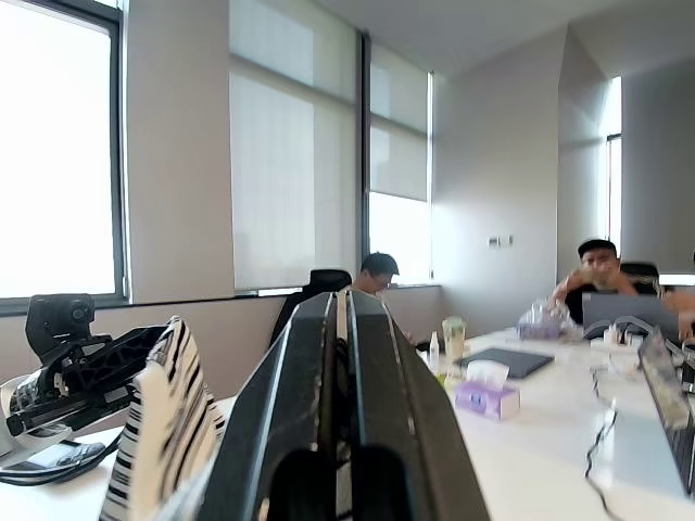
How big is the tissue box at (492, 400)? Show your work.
Real span ≈ 15.2 cm
Edge pixels: (455, 395), (519, 405)
Apparent span = √((519 - 455)² + (405 - 395)²) = 65 px
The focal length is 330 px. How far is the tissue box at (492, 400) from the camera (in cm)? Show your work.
Depth = focal length × real span / apparent span = 330 × 15.2 / 65 = 77.2 cm
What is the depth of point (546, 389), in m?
0.926
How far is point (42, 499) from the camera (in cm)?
48.9
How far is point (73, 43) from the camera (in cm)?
155.9
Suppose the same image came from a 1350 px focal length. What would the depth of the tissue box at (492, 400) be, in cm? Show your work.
Depth = focal length × real span / apparent span = 1350 × 15.2 / 65 = 315.7 cm
